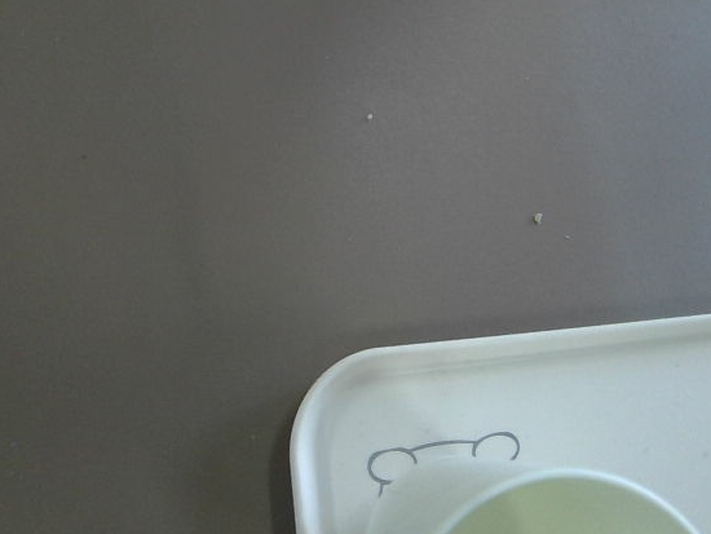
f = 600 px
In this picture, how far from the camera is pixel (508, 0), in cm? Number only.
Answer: 28
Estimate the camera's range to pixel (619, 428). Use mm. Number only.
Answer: 246
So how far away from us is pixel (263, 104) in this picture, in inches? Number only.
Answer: 9
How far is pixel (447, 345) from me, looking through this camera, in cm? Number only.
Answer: 23
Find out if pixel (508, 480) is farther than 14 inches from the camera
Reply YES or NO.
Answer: NO
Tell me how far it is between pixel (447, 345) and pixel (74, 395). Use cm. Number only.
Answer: 13
